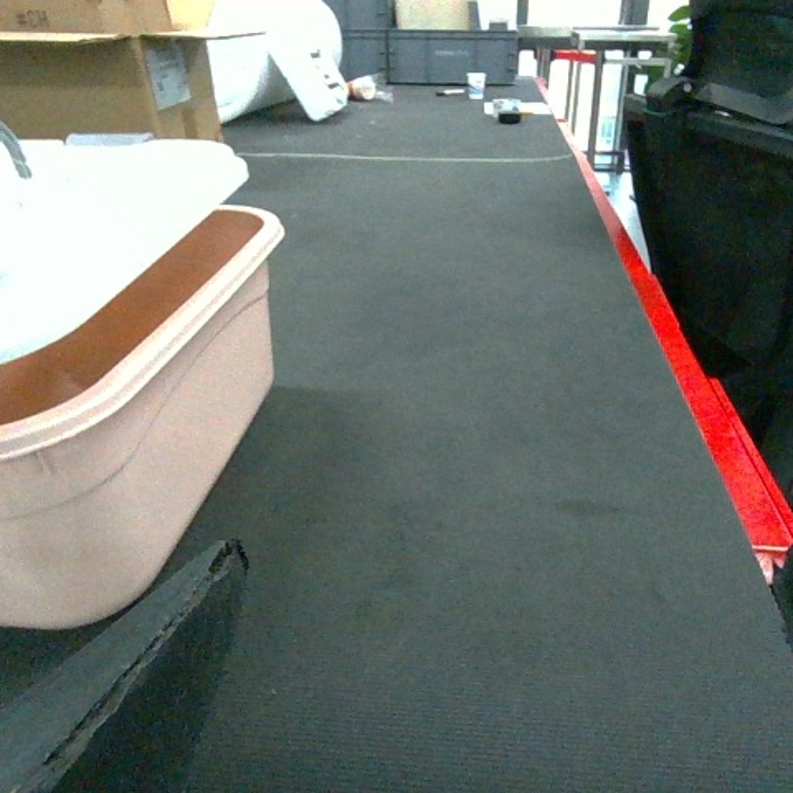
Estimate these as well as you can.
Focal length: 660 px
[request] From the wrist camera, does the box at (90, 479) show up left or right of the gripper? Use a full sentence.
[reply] Aligning the TCP with the box at (90, 479) requires a shift to the left.
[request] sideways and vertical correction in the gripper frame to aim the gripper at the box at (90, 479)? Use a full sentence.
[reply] To center the box at (90, 479) on the tool axis, the gripper moves 17.1 cm left and 10.3 cm down.
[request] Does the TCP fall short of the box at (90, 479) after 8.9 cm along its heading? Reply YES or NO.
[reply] YES
